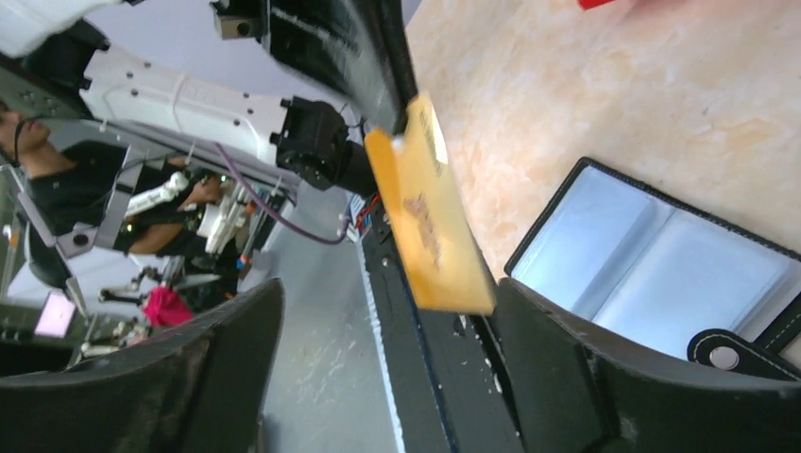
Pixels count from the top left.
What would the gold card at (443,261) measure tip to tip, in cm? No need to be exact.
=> 8 cm
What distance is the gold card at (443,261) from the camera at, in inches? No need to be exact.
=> 7 in
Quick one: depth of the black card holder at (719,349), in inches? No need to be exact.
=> 7 in
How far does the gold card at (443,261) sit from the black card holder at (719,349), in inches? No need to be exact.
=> 5 in
